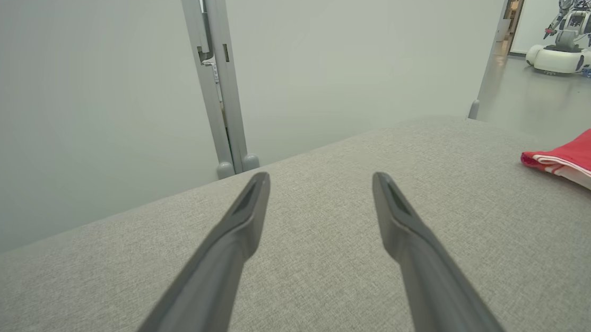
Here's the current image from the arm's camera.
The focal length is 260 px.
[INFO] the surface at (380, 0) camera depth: 0.664 metres
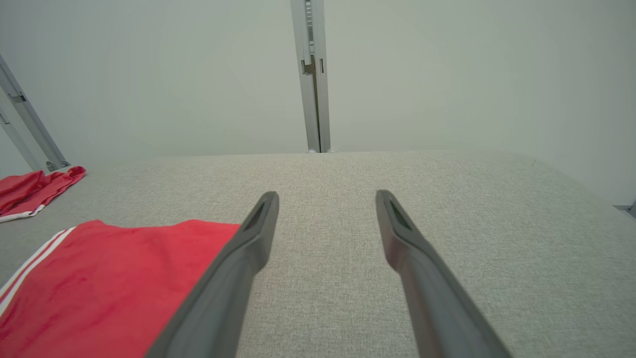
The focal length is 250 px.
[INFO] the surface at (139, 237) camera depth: 0.256 metres
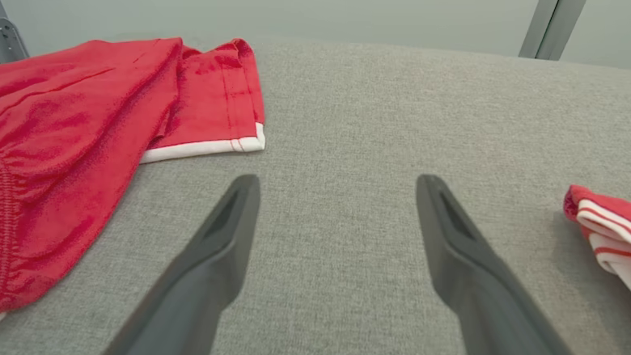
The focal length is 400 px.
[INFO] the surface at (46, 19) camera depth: 0.739 metres
